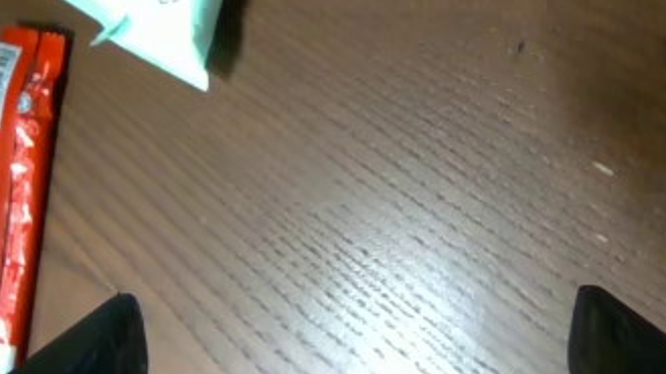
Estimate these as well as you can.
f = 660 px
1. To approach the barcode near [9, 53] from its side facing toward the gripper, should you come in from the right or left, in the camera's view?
right
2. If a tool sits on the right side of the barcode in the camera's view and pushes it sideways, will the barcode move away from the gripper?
yes
